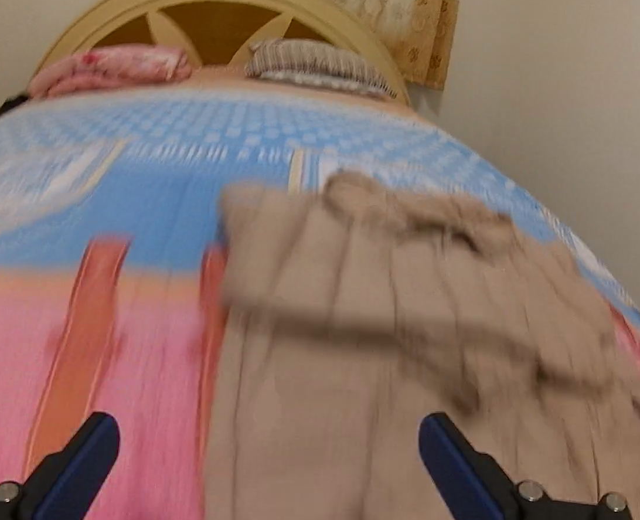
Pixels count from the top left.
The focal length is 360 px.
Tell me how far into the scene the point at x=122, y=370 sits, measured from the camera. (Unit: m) 0.208 metres
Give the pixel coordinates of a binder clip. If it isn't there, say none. none
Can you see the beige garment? Yes
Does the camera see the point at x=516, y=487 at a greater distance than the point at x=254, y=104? No
